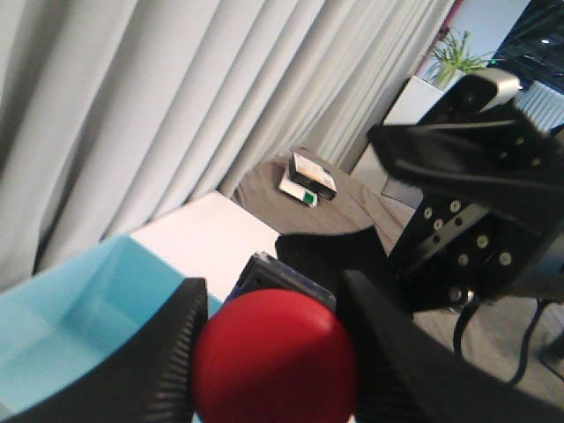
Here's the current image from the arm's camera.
Compute the depth of the point at (323, 302) in camera coordinates.
1) 9.1 inches
2) 4.8 inches
3) 2.5 inches
Answer: 2
Which is farther away in this picture, the point at (321, 315) or the point at (427, 358)?
1) the point at (427, 358)
2) the point at (321, 315)
Answer: 2
Which of the two, the point at (356, 397) or the point at (471, 196), is further from the camera?
1) the point at (471, 196)
2) the point at (356, 397)
Answer: 1
Compared with the point at (333, 129), is the point at (406, 127) closer to the camera?
1) Yes
2) No
Answer: 1
